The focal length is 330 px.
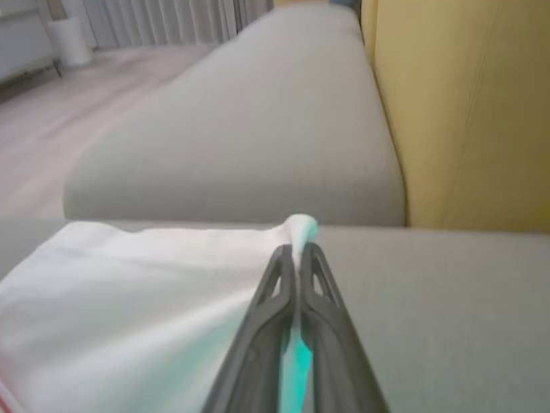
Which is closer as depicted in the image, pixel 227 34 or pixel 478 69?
pixel 478 69

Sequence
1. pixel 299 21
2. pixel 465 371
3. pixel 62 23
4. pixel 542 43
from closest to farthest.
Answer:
pixel 465 371
pixel 542 43
pixel 299 21
pixel 62 23

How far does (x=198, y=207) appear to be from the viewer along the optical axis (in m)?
0.503

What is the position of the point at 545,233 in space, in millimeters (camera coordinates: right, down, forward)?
(326, 32, 372)

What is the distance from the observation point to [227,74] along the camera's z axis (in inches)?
34.37

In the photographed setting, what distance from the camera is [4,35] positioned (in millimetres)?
2315

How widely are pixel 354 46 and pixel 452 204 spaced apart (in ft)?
2.974

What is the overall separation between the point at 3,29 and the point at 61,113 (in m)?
0.911

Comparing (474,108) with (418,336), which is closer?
(418,336)

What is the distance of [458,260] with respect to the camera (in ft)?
0.907

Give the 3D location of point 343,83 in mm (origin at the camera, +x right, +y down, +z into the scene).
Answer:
(156, -280, 764)

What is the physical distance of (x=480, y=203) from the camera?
380 mm

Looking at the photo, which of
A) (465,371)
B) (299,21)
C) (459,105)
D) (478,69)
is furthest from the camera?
(299,21)

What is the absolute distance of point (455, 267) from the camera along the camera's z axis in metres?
0.269

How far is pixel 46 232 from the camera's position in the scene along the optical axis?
38.4 cm

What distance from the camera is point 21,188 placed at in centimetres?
128.3

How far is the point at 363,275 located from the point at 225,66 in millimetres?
846

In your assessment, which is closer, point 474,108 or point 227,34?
point 474,108

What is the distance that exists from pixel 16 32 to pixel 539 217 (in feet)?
10.488

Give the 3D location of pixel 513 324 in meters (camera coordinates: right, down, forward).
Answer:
(0.168, 0.083, 0.215)

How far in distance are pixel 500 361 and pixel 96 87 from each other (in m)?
2.788

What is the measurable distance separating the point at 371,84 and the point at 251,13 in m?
2.985

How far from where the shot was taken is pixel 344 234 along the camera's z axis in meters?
0.324
